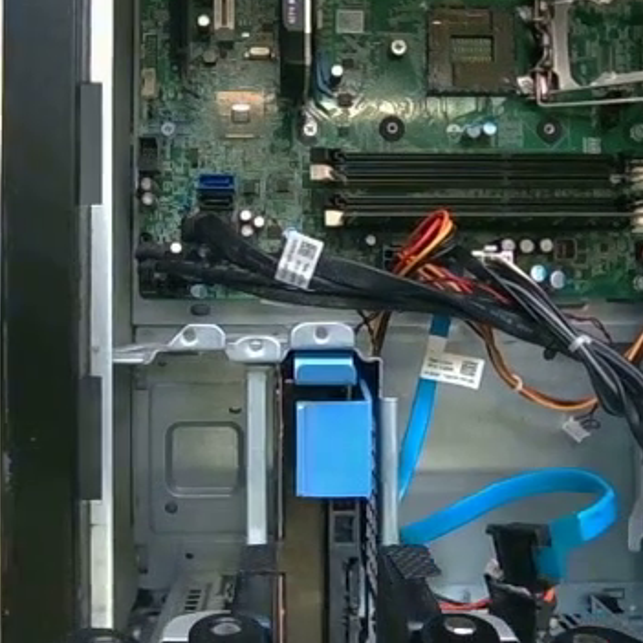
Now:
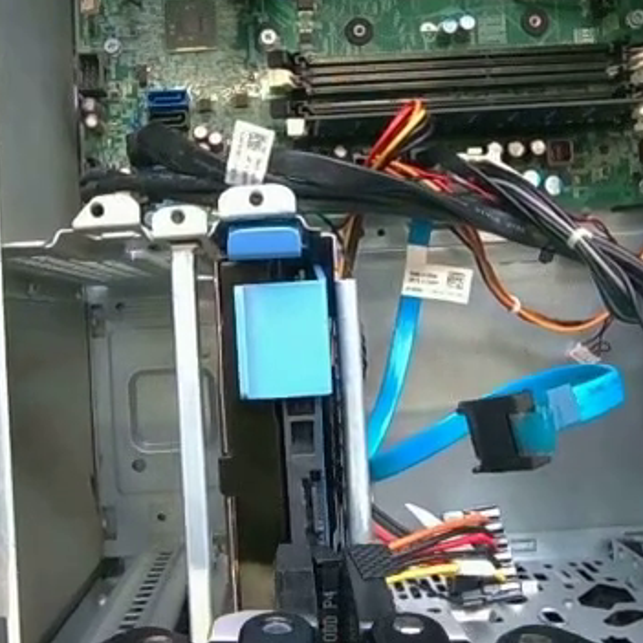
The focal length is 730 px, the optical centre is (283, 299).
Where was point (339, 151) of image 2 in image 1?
[370, 239]
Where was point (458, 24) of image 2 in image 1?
[481, 129]
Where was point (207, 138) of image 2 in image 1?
[252, 221]
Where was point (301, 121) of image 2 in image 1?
[338, 214]
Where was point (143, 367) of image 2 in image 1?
[181, 419]
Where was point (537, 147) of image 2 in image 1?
[545, 245]
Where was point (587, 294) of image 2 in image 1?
[580, 375]
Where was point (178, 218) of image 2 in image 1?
[256, 347]
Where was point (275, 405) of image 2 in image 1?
[323, 501]
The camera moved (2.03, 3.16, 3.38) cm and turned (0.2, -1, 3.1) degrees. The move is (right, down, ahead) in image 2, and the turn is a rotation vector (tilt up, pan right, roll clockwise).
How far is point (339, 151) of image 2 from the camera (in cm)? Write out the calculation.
Same point in image 1: (370, 239)
Lens distortion: small
Without the rotation = (370, 239) rotated by (-0.2, 1, -3.1) degrees = (380, 236)
Parallax in y = 236 - 151 = 85 px
Pixels from centre = 236 - 299 = -63 px
Depth = (focal length · move down - pixels from centre · move ahead) / parallax = (730 · 3.16 - (-63) · 3.38) / 85 = (2306.8 - (-212.94)) / 85 = 2519.74 / 85 = 29.6 cm
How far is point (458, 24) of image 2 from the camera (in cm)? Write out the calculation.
Same point in image 1: (481, 129)
Lens distortion: small
Without the rotation = (481, 129) rotated by (-0.2, 1, -3.1) degrees = (485, 120)
Parallax in y = 120 - 24 = 96 px
Pixels from centre = 120 - 299 = -179 px
Depth = (focal length · move down - pixels from centre · move ahead) / parallax = (730 · 3.16 - (-179) · 3.38) / 96 = (2306.8 - (-605.02)) / 96 = 2911.82 / 96 = 30.3 cm
